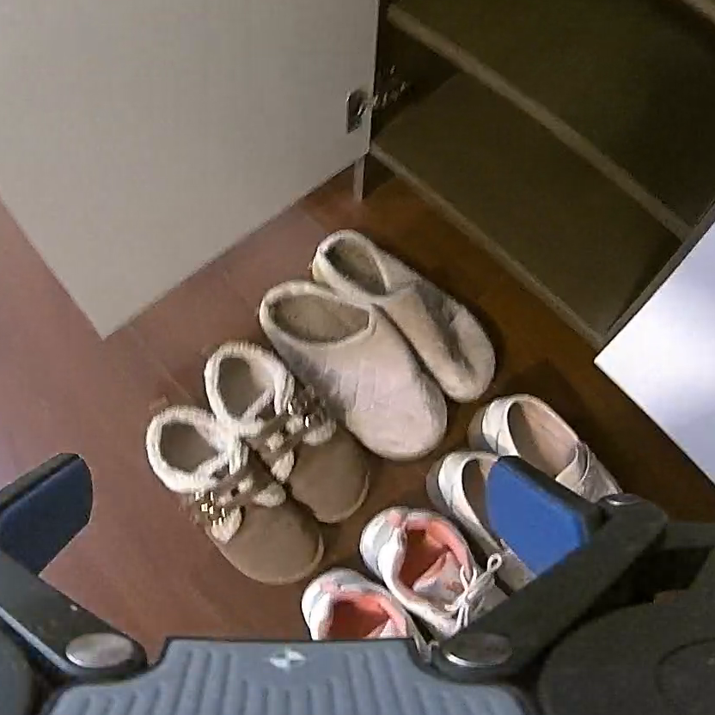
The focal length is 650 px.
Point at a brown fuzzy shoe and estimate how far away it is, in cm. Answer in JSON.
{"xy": [288, 405], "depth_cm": 68.3}
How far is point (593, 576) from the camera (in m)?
0.073
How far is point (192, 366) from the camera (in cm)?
78.0
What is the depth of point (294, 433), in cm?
68.1
